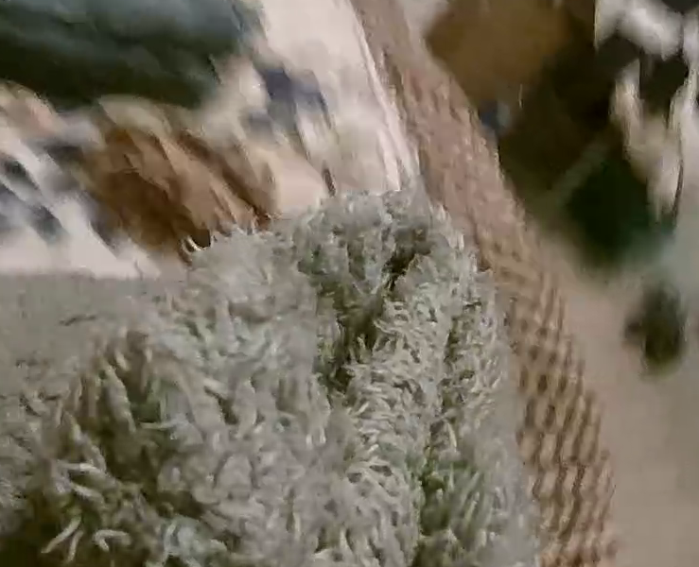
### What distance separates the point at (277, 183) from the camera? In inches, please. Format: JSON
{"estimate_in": 16.6}

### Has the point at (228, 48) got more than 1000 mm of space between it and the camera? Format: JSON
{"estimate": false}

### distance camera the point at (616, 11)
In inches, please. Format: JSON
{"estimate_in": 56.0}

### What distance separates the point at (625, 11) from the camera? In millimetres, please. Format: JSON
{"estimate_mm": 1407}

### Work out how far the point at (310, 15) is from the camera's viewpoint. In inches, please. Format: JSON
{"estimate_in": 25.1}

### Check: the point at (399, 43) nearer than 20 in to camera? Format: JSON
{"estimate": false}

